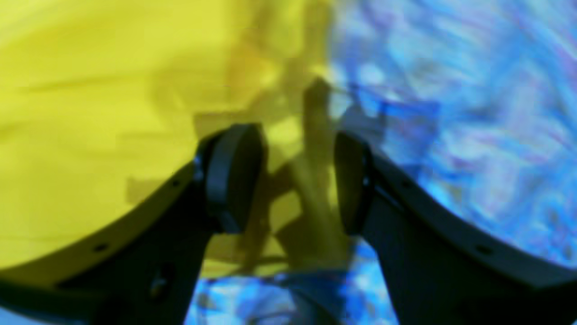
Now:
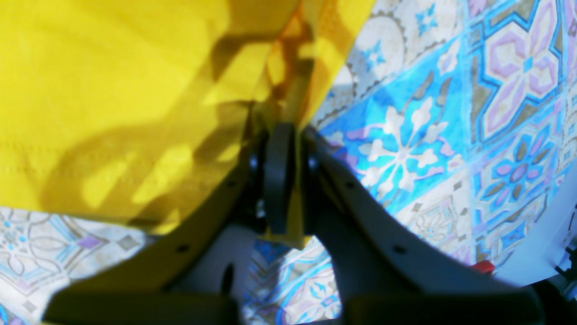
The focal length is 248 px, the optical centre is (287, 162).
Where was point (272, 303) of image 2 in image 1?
out of view
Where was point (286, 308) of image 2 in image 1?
out of view
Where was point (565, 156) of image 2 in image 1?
out of view
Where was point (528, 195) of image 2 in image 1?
out of view
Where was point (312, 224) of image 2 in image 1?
on the gripper
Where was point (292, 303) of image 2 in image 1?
out of view
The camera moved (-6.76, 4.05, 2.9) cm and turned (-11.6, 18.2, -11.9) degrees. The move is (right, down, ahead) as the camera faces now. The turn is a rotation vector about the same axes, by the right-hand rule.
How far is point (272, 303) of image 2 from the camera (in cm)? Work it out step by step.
Match in image 1: out of view, so can't triangulate
Depth: about 17.5 cm
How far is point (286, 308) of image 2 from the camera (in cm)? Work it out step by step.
Match in image 1: out of view, so can't triangulate
Depth: about 18.3 cm
